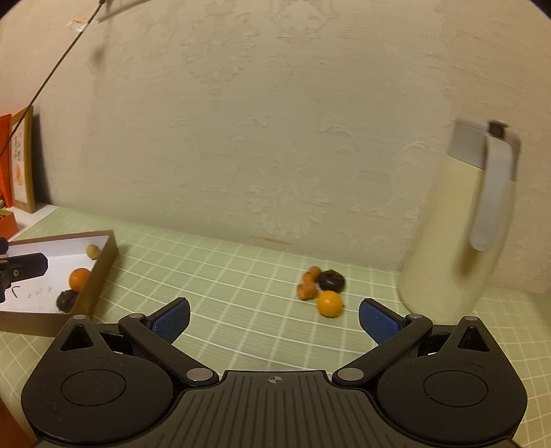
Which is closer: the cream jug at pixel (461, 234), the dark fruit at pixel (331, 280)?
the cream jug
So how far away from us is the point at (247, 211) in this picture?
about 45.4 cm
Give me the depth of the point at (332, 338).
about 28.6 cm
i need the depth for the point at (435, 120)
about 29.6 cm
